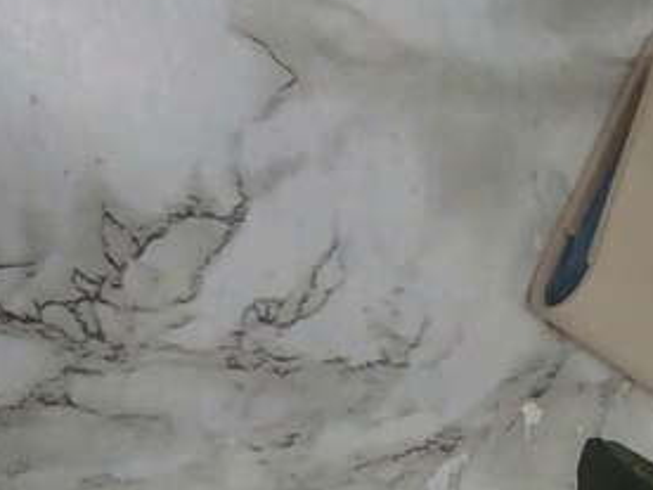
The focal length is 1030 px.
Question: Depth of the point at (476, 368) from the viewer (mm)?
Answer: approx. 246 mm

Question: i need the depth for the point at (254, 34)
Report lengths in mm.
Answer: approx. 203 mm

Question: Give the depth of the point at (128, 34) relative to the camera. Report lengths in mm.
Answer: approx. 189 mm

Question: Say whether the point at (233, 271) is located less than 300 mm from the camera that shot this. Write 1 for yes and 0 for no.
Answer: 1

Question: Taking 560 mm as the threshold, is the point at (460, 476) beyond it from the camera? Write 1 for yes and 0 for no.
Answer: 0

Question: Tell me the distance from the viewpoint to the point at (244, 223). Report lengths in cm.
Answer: approx. 20.6 cm

